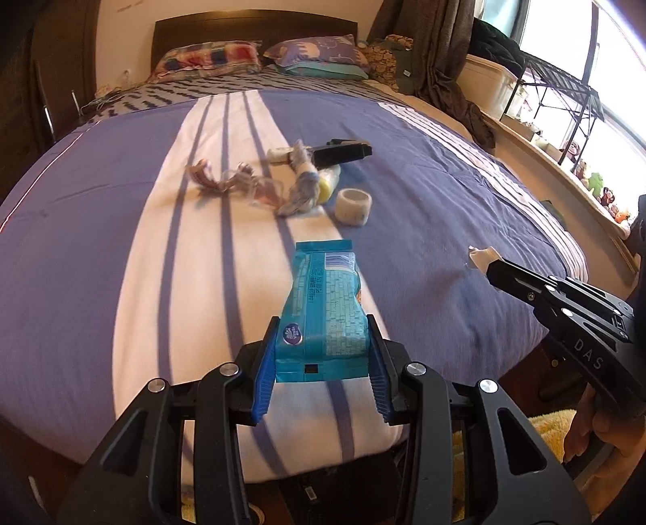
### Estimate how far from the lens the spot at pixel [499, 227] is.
approx. 0.303 m

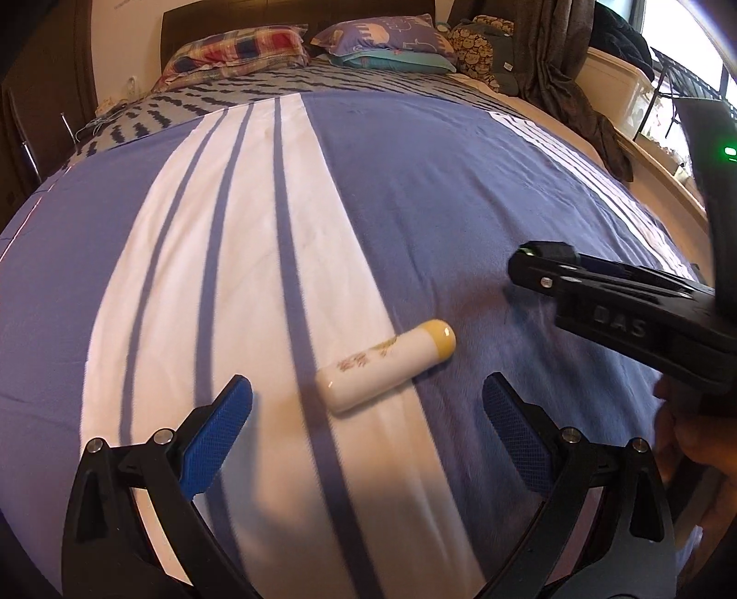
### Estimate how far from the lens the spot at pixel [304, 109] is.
approx. 0.385 m

